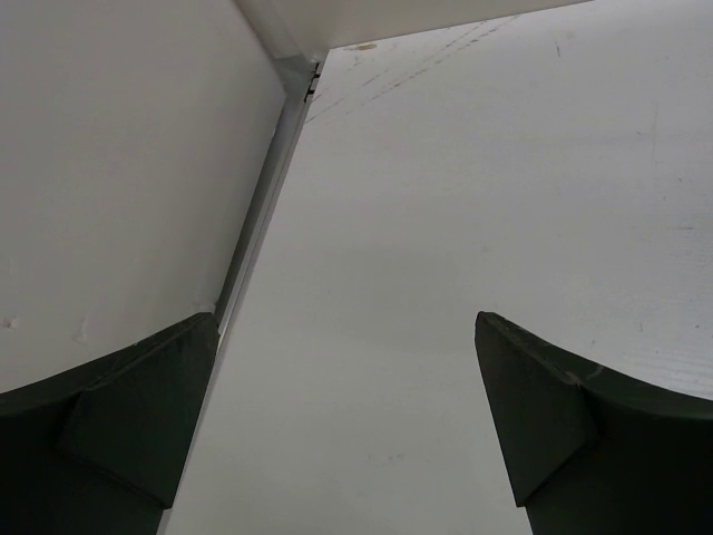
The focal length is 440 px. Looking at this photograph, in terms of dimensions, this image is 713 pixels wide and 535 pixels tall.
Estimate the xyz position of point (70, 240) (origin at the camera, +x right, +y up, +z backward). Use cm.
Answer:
(-25.8, 3.0, -38.6)

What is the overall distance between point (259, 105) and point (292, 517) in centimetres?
52.3

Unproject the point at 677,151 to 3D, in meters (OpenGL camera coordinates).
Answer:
(0.263, 0.101, -0.357)

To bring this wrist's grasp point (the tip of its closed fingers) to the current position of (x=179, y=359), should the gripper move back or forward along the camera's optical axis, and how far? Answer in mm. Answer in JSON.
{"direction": "back", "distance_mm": 28}

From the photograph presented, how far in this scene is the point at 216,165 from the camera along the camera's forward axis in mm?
549

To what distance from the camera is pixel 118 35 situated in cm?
41.7

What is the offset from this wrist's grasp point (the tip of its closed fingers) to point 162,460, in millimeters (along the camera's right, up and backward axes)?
(-45, -32, 38)

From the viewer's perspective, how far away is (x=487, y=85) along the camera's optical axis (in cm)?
46.3

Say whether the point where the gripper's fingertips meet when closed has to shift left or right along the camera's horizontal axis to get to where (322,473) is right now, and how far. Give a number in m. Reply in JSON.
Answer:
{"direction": "left", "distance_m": 0.025}

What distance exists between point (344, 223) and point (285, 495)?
26.3 cm

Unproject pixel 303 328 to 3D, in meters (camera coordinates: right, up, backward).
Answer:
(-0.055, -0.053, -0.428)

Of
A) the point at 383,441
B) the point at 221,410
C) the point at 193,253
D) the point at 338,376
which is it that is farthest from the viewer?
the point at 193,253

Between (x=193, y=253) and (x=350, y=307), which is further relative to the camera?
(x=193, y=253)

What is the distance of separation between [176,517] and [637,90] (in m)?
0.575

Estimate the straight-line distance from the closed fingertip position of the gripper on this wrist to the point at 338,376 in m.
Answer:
0.255

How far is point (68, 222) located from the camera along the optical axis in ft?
1.261

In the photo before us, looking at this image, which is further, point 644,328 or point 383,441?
point 383,441

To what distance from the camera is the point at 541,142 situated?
41.0 centimetres

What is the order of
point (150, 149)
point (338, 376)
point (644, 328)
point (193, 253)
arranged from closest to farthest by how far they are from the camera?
point (644, 328) → point (338, 376) → point (150, 149) → point (193, 253)

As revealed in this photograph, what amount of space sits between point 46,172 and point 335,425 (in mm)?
327

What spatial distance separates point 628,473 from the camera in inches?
2.52

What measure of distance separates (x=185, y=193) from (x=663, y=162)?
478 millimetres

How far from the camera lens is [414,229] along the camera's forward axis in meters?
0.425

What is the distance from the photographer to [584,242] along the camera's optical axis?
1.168 feet

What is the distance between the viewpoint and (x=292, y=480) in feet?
1.210

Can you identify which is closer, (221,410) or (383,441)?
(383,441)

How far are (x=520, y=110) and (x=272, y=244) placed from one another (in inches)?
11.62
